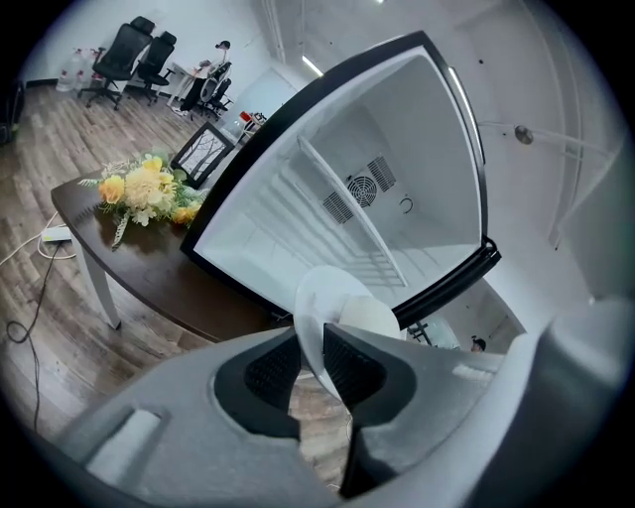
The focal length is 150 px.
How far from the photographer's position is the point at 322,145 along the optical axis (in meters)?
0.304

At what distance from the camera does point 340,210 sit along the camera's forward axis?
0.399 metres

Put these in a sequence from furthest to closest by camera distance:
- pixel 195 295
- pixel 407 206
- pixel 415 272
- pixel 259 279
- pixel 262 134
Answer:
1. pixel 407 206
2. pixel 415 272
3. pixel 259 279
4. pixel 195 295
5. pixel 262 134

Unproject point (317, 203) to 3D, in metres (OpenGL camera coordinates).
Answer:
(0.009, 0.127, -0.385)

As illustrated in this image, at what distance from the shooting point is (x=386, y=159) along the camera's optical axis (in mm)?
323

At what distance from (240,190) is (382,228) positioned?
0.403m

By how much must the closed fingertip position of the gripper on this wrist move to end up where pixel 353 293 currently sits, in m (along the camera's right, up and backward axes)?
(0.032, 0.010, -0.040)

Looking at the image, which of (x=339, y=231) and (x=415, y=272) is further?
(x=339, y=231)

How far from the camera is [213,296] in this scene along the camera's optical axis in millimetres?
228

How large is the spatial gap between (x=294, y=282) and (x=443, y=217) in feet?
1.357

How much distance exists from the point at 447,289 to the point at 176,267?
52.4 centimetres

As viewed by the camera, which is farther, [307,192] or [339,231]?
[339,231]

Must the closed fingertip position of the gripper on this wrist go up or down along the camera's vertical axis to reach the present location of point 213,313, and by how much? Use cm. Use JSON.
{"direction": "down", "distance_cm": 4.8}

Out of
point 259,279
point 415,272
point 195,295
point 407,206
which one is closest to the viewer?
point 195,295

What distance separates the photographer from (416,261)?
332 millimetres

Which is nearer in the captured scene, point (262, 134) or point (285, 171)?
point (262, 134)

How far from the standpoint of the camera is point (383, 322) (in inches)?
5.29

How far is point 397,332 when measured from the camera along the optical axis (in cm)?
13.5

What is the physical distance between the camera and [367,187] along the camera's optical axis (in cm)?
35.1

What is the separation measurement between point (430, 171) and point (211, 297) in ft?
1.603

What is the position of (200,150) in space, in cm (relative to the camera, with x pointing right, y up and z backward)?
(-30.7, 27.5, -30.0)

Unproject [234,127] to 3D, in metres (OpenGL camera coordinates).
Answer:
(-0.231, 0.360, -0.328)

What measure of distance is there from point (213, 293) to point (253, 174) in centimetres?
21.1

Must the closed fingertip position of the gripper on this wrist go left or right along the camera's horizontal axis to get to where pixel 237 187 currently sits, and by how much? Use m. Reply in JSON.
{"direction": "left", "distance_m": 0.098}

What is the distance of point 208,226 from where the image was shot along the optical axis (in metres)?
0.179

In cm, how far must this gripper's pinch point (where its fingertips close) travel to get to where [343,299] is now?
3.8

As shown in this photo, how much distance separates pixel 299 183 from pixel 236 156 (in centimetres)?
22.8
